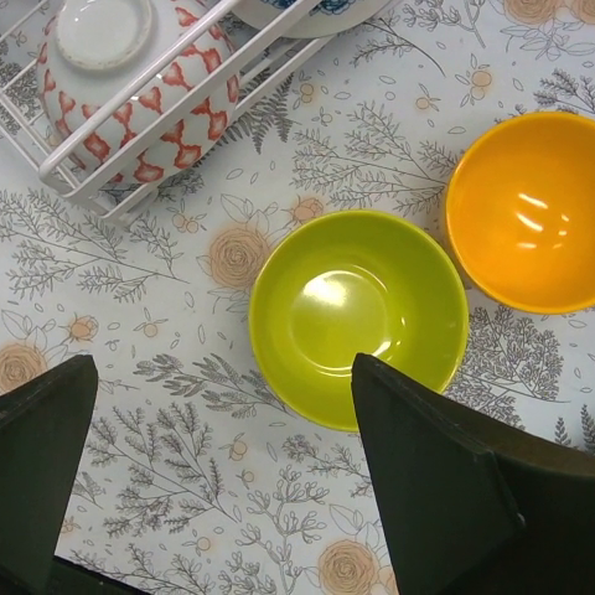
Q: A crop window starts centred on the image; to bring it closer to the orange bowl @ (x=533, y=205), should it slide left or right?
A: right
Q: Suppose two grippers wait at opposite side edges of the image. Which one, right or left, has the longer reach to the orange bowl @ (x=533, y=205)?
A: left
